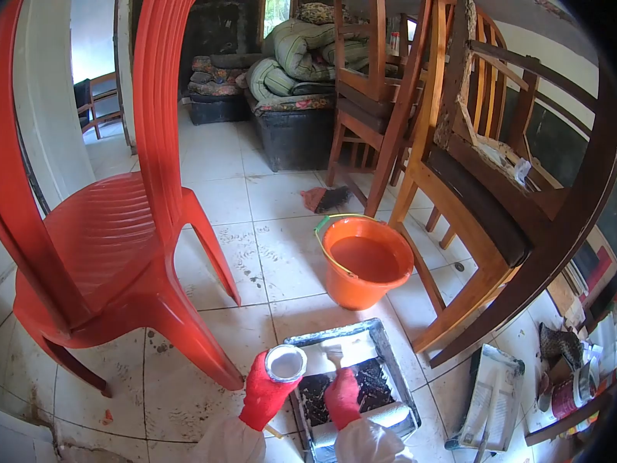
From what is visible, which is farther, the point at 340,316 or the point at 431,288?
the point at 340,316

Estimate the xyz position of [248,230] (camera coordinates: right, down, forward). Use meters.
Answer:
(-0.238, -0.003, 0.934)

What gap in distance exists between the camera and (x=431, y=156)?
0.57 metres

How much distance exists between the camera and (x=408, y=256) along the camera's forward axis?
0.67m

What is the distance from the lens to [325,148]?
1229 millimetres

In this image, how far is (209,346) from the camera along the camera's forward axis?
33.8cm

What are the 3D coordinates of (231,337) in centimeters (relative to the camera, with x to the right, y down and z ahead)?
(-20.9, 29.6, 59.1)

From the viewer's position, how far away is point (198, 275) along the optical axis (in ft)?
2.39

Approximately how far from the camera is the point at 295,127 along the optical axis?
1124mm

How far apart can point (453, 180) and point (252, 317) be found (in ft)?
2.18

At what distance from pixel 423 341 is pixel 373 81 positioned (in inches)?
31.76

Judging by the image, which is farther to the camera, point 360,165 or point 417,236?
point 360,165

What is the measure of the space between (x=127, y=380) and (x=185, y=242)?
556 millimetres

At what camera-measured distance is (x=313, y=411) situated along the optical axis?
0.45 metres

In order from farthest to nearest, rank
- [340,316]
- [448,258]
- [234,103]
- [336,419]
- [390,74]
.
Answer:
[234,103]
[390,74]
[448,258]
[340,316]
[336,419]

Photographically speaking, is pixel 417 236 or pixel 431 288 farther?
pixel 417 236

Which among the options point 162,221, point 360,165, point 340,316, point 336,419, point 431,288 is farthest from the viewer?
point 360,165

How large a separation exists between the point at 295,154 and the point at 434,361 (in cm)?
113.3

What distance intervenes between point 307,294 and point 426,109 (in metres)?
0.67

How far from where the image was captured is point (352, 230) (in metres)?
0.71

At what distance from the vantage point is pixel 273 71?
1056 millimetres

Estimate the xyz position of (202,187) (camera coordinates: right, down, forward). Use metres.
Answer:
(-0.552, -0.238, 1.151)

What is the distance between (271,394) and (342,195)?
3.243ft
